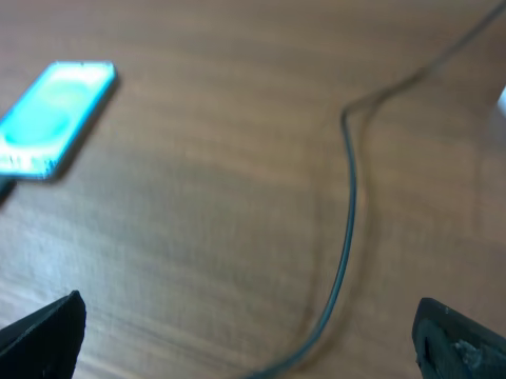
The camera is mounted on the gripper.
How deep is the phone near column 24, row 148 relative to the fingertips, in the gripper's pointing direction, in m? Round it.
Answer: 0.17 m
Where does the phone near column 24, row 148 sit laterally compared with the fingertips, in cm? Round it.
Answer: Left: 17 cm
